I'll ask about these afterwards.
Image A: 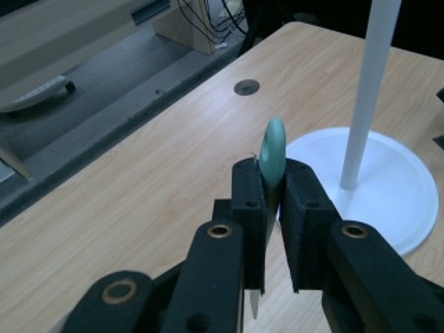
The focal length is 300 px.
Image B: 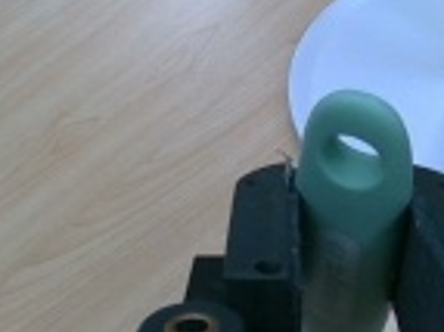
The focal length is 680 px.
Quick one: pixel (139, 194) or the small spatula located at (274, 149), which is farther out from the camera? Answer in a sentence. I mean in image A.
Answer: Pixel (139, 194) is further.
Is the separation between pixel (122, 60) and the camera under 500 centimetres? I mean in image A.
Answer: Yes
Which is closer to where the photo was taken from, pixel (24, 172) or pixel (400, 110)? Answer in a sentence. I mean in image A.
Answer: Pixel (400, 110) sits closer.
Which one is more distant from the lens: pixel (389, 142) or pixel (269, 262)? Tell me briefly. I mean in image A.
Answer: Farther: pixel (389, 142)
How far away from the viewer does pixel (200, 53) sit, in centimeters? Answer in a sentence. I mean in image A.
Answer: Pixel (200, 53) sits about 180.3 centimetres away.
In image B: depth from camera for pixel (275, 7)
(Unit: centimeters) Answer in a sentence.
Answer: It's about 43.6 centimetres away.
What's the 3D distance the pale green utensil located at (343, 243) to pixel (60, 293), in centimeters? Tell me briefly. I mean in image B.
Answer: 26.4 centimetres
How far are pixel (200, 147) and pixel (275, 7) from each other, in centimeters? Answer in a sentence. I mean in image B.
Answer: I get 11.8 centimetres.
